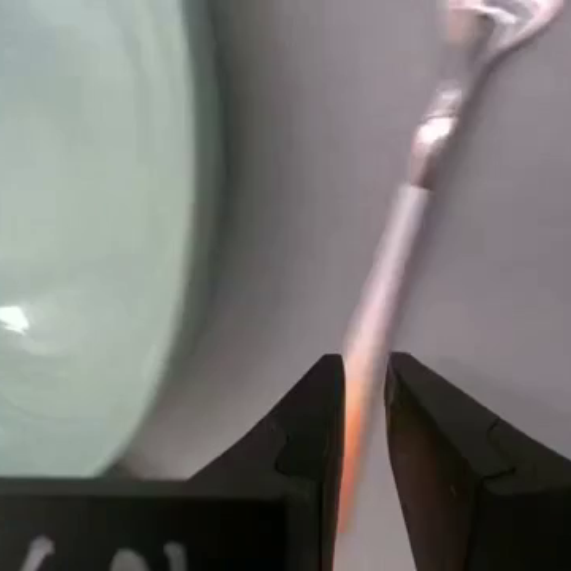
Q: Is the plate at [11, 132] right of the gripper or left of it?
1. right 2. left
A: 2
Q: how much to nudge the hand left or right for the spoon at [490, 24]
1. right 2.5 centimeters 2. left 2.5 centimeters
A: 1
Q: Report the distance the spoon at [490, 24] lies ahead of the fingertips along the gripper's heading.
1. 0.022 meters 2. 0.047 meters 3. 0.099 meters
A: 1
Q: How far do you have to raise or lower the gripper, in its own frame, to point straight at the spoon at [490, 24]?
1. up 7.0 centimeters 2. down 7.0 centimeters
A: 1
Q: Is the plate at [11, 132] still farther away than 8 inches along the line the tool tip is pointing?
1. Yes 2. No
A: 2
